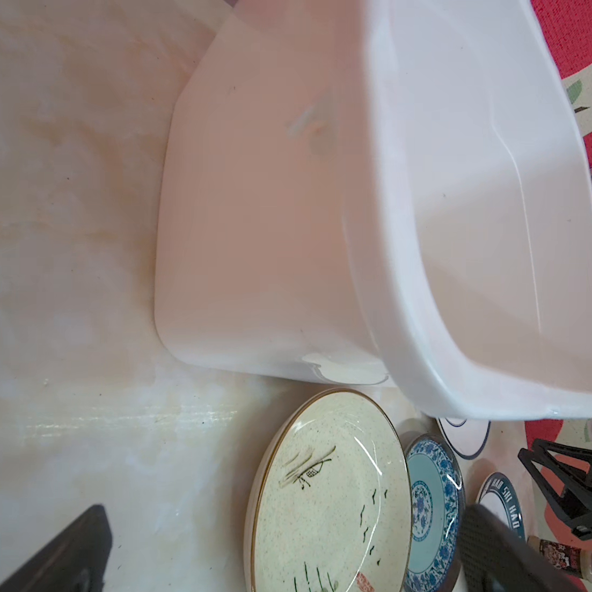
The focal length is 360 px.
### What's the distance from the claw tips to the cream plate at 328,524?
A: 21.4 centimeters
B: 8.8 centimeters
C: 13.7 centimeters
A

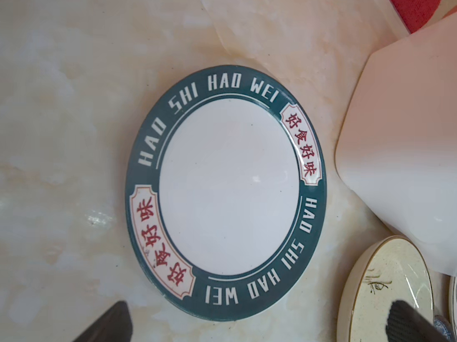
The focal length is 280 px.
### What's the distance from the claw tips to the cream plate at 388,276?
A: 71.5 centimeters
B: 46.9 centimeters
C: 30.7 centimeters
C

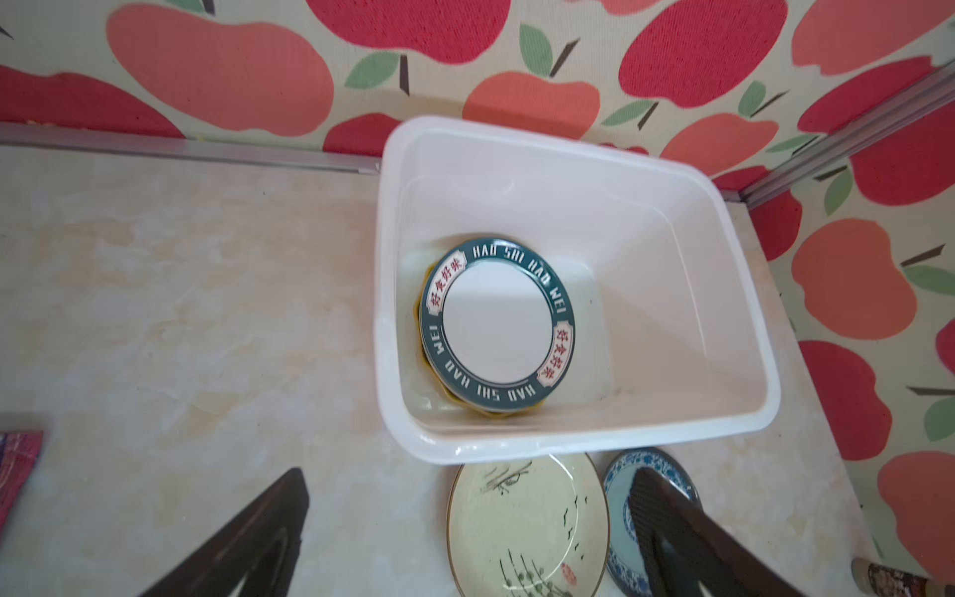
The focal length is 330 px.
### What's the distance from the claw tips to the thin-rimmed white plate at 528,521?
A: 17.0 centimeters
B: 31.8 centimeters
B

